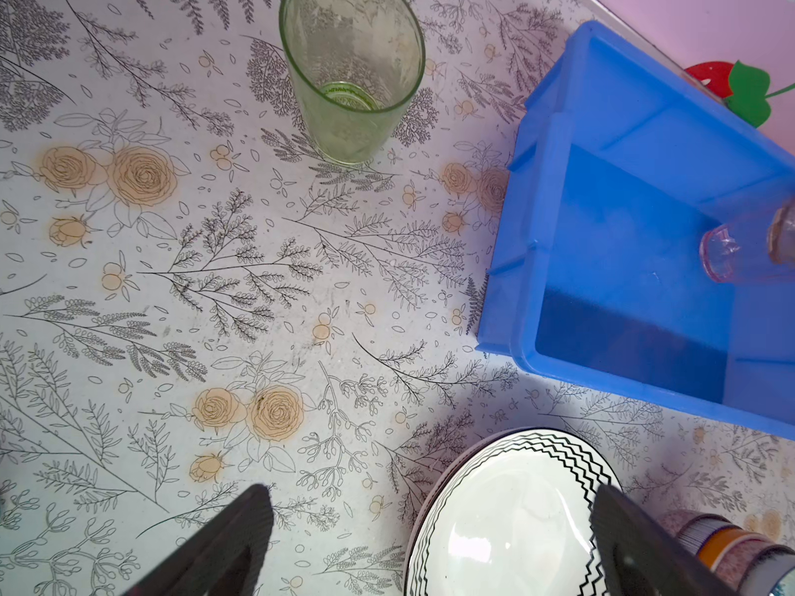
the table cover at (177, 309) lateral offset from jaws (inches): left by 7.1
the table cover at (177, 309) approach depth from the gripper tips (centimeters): 15.5
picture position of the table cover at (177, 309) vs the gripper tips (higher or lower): higher
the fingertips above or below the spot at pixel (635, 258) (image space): below
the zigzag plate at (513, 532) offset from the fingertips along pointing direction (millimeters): 121
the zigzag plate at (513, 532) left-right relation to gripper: right
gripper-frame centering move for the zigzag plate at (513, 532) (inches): right by 2.8 / down by 8.2
